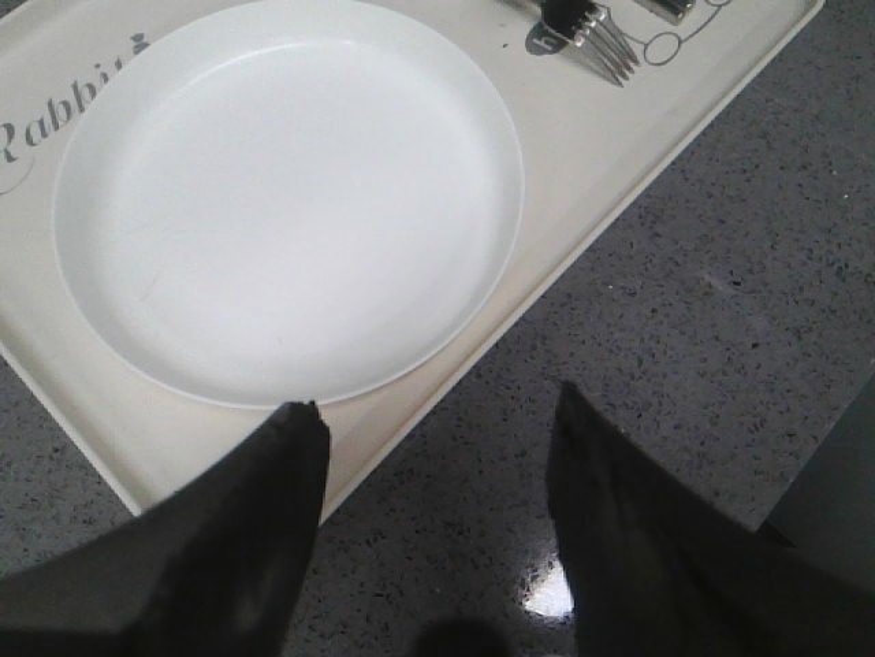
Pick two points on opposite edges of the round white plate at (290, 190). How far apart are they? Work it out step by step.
Real span ≈ 18.1 cm
Edge pixels: (55, 203), (521, 203)
Span in the image = 521 - 55 = 466 px
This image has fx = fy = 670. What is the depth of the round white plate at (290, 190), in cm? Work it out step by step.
Distance from the camera = focal length × real span / span in the image = 670 × 18.1 / 466 = 26.0 cm
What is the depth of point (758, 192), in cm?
28.3
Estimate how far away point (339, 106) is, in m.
0.298
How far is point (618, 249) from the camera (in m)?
0.274
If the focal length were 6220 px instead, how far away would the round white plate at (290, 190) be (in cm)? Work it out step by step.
Distance from the camera = focal length × real span / span in the image = 6220 × 18.1 / 466 = 241.6 cm
